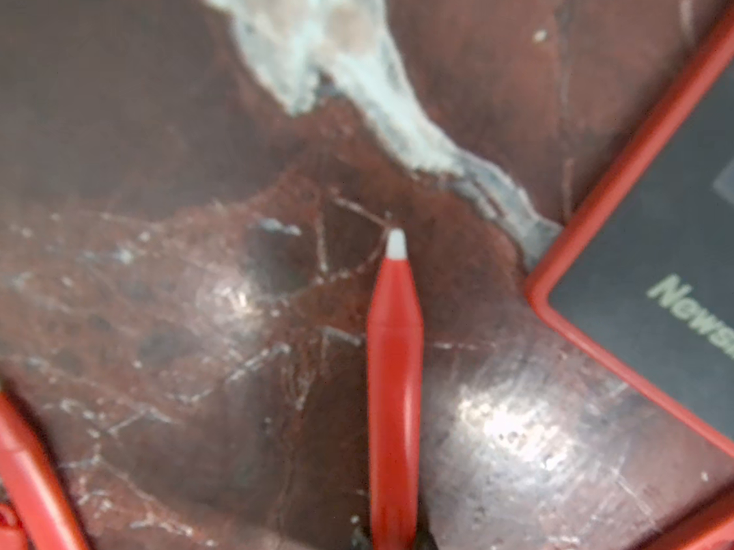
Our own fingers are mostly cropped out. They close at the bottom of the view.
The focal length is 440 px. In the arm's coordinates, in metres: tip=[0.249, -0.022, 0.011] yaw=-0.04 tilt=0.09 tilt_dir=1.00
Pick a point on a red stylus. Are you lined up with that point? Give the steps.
Red stylus: at (393, 325)
Going straight down, the gripper lands at: (390, 547)
Offset right in the picture ≈ 0.000 m
Offset up in the picture ≈ 0.053 m
Picture right, in the arm's axes = (cos(yaw), sin(yaw)) = (cos(-0.04), sin(-0.04)) = (0.999, -0.040)
Picture up, in the arm's axes = (-sin(yaw), cos(yaw)) = (0.040, 0.999)
Move = offset right × picture right + offset up × picture up = 0.000 × (0.999, -0.040) + 0.053 × (0.040, 0.999) = (0.002, 0.053) m
Goal = tip + move = (0.249, -0.022) + (0.002, 0.053) = (0.251, 0.031) m
Distance to move = √(0.002² + 0.053²) = 0.053 m
Lined up (within 0.02 m)? 0.053 ≥ 0.02, so no
